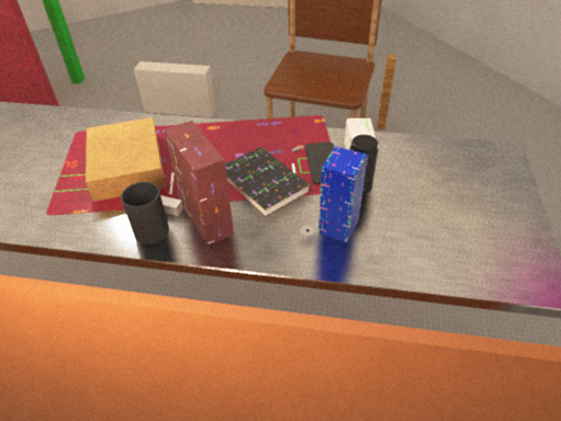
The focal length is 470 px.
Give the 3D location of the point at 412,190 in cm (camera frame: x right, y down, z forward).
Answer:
(31.4, -4.9, 113.1)

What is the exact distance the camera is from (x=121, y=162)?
1.123 m

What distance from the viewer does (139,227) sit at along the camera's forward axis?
3.241ft

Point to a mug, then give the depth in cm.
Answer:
(147, 216), 96.9 cm

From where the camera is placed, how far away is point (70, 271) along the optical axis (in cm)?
196.6

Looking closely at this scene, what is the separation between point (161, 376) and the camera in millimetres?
757

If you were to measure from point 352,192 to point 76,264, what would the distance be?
1.489 meters

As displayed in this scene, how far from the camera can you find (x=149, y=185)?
1004 millimetres

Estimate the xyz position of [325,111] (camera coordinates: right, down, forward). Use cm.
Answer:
(26.4, -58.4, 278.0)

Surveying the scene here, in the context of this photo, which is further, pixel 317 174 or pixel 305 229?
pixel 317 174

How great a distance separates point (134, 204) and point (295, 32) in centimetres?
154.6

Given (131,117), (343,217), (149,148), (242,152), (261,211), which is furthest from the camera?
(131,117)

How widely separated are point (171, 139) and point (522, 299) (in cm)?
74.5

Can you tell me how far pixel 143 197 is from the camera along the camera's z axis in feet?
3.375

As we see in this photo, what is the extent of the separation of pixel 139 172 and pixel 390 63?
5.474 ft

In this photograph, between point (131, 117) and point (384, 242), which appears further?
point (131, 117)

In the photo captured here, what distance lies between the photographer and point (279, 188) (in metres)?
1.111

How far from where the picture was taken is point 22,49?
2.523 meters

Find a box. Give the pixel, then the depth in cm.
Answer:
[122, 158], 113.5 cm
